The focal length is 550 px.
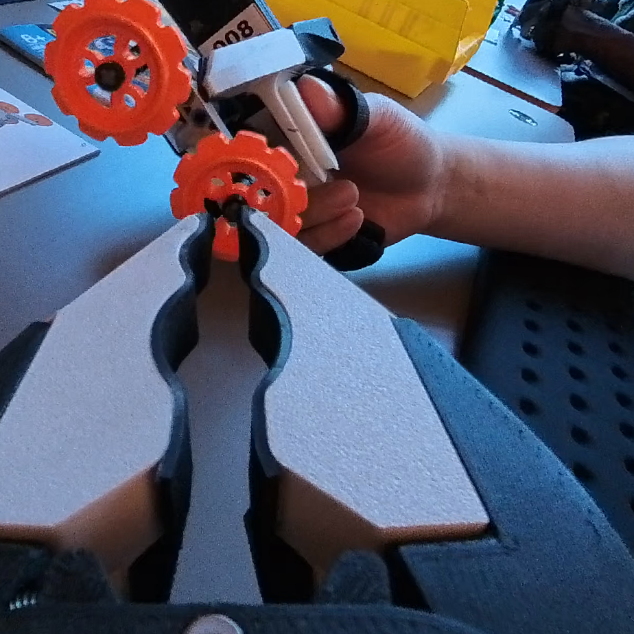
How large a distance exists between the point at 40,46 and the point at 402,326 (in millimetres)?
386

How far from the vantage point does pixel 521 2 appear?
1.397 m

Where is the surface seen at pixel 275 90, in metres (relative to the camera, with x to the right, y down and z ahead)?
(-0.016, -0.082, 0.192)

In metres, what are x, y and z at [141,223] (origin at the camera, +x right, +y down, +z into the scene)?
(-0.093, -0.050, 0.277)

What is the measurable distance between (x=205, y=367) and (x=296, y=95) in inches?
4.55

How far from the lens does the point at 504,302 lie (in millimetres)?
326

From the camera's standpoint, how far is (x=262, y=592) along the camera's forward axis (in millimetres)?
182

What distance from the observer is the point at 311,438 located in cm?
7.7

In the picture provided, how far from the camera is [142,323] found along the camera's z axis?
0.092 m

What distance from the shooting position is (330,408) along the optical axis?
8.2 centimetres

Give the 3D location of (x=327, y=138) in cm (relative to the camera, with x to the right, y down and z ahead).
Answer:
(0.3, -7.7, 23.4)

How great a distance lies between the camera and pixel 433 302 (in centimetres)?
33.4

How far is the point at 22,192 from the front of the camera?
10.15 inches

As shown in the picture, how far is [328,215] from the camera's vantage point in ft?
0.854
